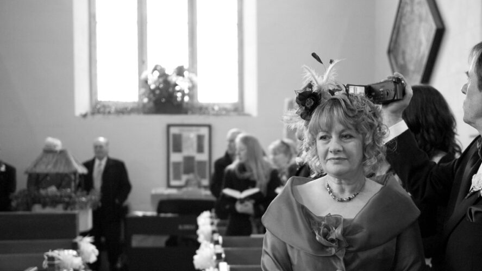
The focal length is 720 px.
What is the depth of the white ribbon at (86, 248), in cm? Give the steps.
Edges: (80, 235), (92, 263)
True size ≈ 22.5 cm
Size in the image = sqrt((92 - 80)^2 + (263 - 235)^2) = 30 px
Distance = focal length * true size / size in the image = 720 * 22.5 / 30 = 540.0 cm
